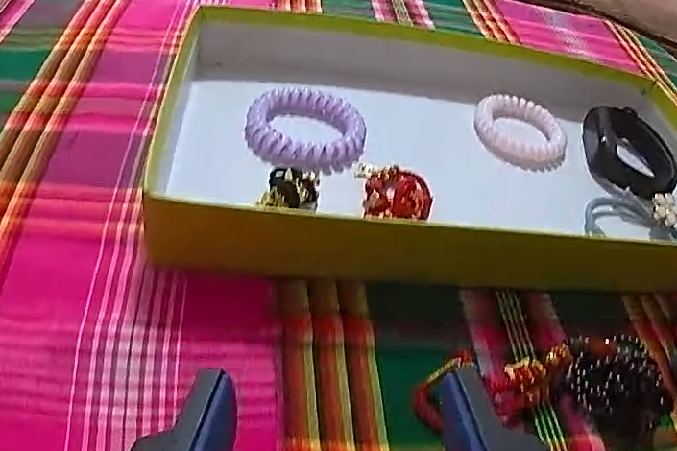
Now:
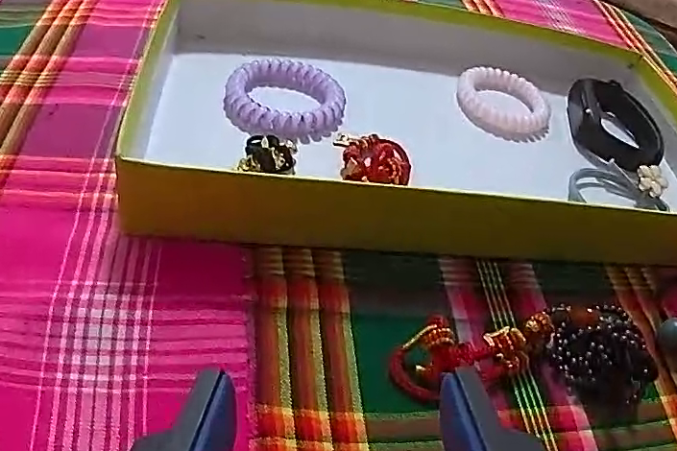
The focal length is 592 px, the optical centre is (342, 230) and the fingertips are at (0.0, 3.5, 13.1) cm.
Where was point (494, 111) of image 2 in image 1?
[511, 140]
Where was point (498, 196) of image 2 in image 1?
[518, 230]
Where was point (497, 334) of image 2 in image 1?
[518, 366]
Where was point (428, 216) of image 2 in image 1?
[449, 249]
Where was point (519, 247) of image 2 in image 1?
[537, 278]
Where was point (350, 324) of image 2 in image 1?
[375, 358]
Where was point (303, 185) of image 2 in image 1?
[327, 221]
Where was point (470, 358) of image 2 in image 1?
[491, 391]
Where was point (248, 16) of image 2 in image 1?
[265, 43]
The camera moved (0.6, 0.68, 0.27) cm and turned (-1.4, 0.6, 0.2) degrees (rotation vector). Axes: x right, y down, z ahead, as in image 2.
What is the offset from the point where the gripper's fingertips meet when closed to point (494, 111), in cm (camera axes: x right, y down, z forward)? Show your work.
In image 1: (511, 140)
Lens distortion: too large to triangulate
Depth ≈ 27.7 cm
Right of the camera ≈ 7.3 cm
Down from the camera ≈ -5.8 cm
From the fingertips = (right, down, depth) − fingertips = (7.3, -5.8, 27.7) − (0.0, 3.5, 13.1) = (7.3, -9.3, 14.6) cm
Between the fingers? no
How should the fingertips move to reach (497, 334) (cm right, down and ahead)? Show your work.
In image 1: (518, 366)
Lens distortion: too large to triangulate
Depth ≈ 18.7 cm
Right of the camera ≈ 5.1 cm
Down from the camera ≈ 3.4 cm
From the fingertips = (right, down, depth) − fingertips = (5.1, 3.4, 18.7) − (0.0, 3.5, 13.1) = (5.1, -0.1, 5.6) cm
Between the fingers? no
